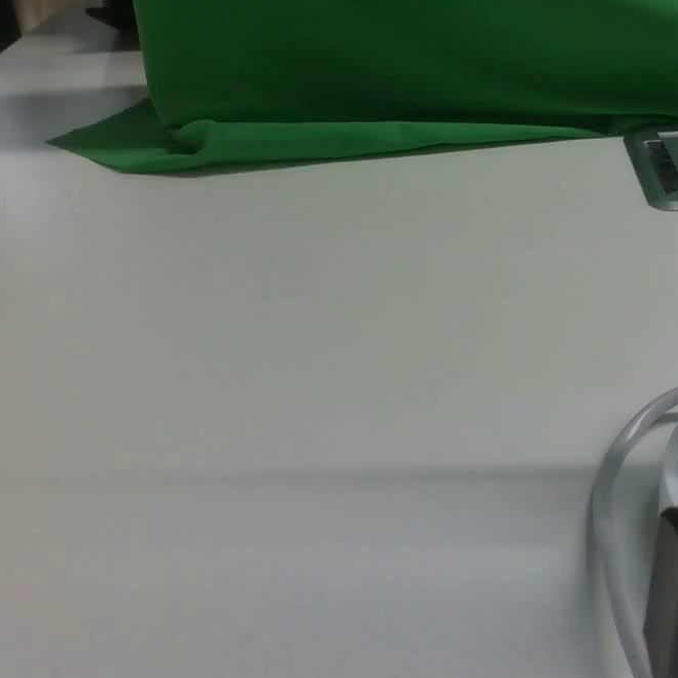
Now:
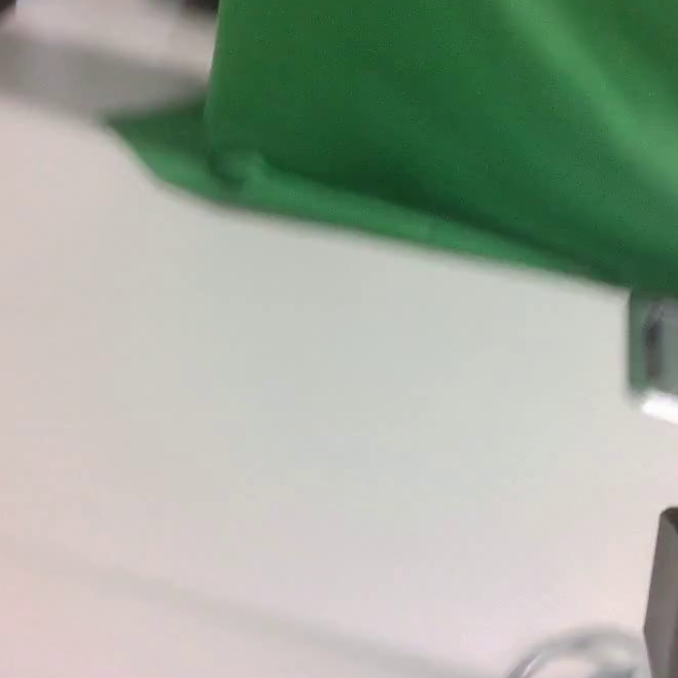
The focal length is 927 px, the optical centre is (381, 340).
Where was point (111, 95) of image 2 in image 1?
[60, 126]
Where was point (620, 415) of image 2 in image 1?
[647, 223]
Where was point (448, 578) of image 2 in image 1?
[508, 392]
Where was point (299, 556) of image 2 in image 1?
[342, 413]
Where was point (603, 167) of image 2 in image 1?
[551, 6]
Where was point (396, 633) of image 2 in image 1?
[466, 449]
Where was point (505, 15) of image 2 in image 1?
out of view
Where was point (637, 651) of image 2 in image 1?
out of view
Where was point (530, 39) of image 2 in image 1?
out of view
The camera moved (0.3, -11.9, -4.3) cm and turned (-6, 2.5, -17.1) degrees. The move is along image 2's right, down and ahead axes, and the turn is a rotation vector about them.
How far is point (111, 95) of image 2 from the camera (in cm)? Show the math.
In image 1: (60, 126)
Lens distortion: small
Corrected for the turn = (60, 126) rotated by (6, -2.5, 17.1) degrees = (99, -79)
Parallax in y = -79 - 95 = -174 px
Pixels from centre = -79 - 340 = -419 px
Depth = (focal length * move down - pixels from centre * move ahead) / parallax = (927 * (-11.9) - (-419) * (-4.3)) / (-174) = (-11031.3 - 1801.7) / (-174) = -12833 / (-174) = 73.8 cm
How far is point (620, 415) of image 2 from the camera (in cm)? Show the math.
In image 1: (647, 223)
Lens distortion: small
Corrected for the turn = (647, 223) rotated by (6, -2.5, 17.1) degrees = (645, 205)
Parallax in y = 205 - 415 = -210 px
Pixels from centre = 205 - 340 = -135 px
Depth = (focal length * move down - pixels from centre * move ahead) / parallax = (927 * (-11.9) - (-135) * (-4.3)) / (-210) = (-11031.3 - 580.5) / (-210) = -11611.8 / (-210) = 55.3 cm
